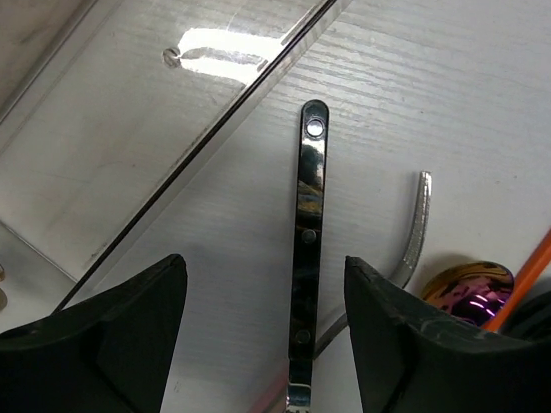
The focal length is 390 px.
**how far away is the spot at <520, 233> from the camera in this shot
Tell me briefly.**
Depth: 7.3 inches.

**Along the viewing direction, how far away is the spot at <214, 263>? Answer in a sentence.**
Its depth is about 7.4 inches.

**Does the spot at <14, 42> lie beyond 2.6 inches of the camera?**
Yes

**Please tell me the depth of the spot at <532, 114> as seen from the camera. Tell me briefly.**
About 6.9 inches.

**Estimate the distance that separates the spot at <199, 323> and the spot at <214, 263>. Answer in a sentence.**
My estimate is 1.3 inches.

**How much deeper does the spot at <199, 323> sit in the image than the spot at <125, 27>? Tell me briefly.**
Looks like 1.1 inches.

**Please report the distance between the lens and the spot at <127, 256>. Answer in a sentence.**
I'd estimate 7.3 inches.

